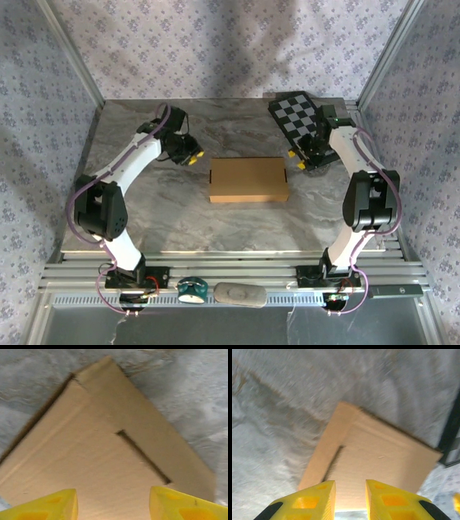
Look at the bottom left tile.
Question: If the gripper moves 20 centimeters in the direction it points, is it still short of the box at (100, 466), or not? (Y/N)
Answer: N

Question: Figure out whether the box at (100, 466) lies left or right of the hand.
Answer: left

